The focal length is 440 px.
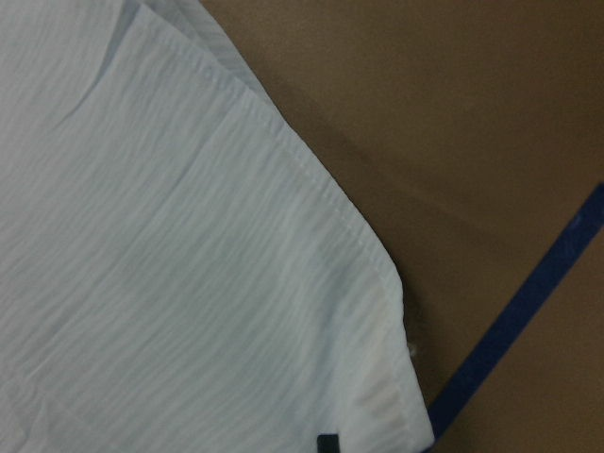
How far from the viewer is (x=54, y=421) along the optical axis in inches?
7.91

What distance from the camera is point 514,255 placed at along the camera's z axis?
0.165 metres

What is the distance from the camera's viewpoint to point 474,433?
0.552 feet

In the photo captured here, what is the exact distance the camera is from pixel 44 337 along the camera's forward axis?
7.96 inches

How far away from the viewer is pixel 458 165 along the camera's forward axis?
0.553 ft

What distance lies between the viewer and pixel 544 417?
163 millimetres

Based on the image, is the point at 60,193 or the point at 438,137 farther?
the point at 60,193

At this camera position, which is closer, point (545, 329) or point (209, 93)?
point (545, 329)

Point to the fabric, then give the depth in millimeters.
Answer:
(170,235), 191 millimeters

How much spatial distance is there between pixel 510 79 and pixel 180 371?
179mm

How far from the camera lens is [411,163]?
17.2 centimetres

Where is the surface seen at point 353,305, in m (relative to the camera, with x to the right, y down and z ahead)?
(0.020, 0.032, 0.175)

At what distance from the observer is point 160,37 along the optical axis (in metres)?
0.191

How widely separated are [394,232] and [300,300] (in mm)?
47

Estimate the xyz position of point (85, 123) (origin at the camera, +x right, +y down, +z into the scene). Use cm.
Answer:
(-9.9, -4.7, 19.9)

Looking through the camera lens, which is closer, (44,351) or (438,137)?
(438,137)

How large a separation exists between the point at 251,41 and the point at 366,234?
0.309ft

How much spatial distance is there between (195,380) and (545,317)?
0.143 m
